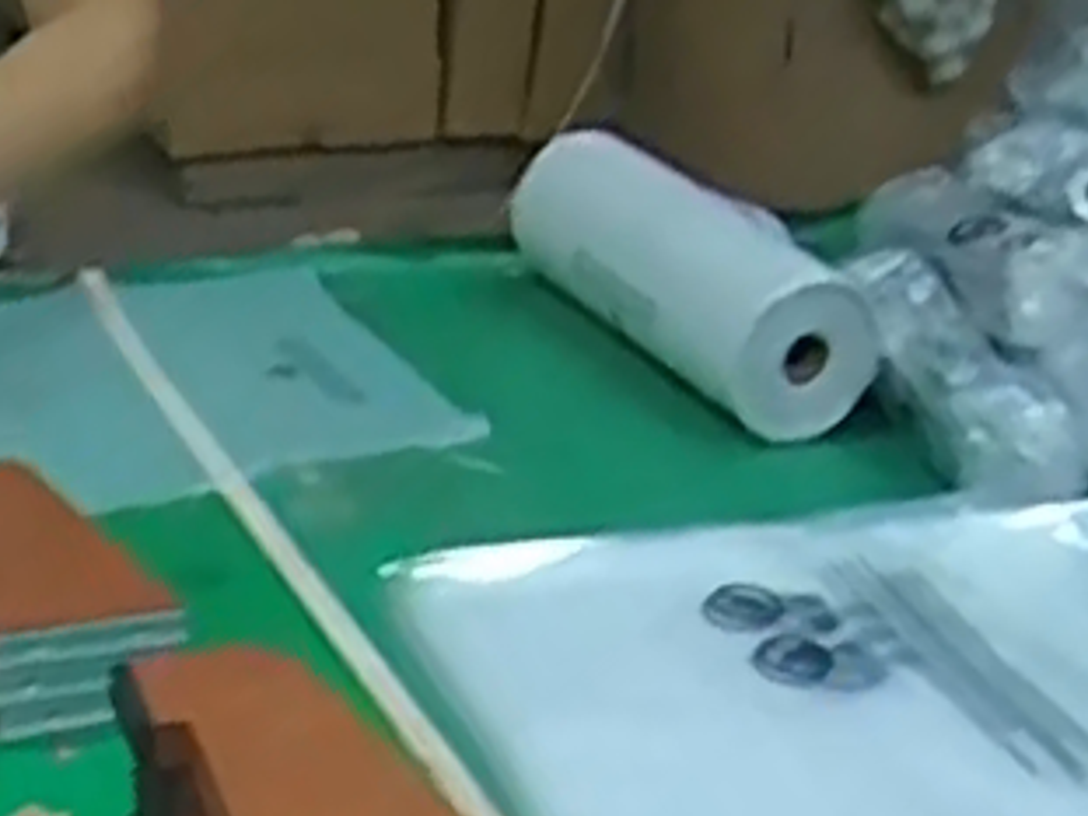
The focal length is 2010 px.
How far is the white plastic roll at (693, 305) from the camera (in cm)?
114.7
